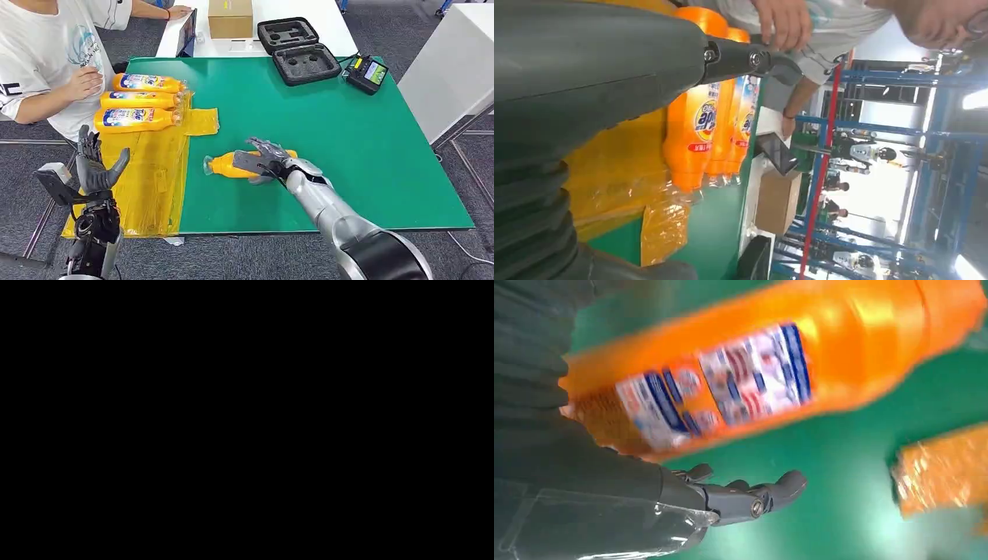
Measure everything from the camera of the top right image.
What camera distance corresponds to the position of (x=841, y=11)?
0.625m

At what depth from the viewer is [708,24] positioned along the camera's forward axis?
1.136 feet

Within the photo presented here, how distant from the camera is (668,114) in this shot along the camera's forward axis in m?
0.370

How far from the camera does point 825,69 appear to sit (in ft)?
2.852

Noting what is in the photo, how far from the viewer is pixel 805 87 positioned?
935mm

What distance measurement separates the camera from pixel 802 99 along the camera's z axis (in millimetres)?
978
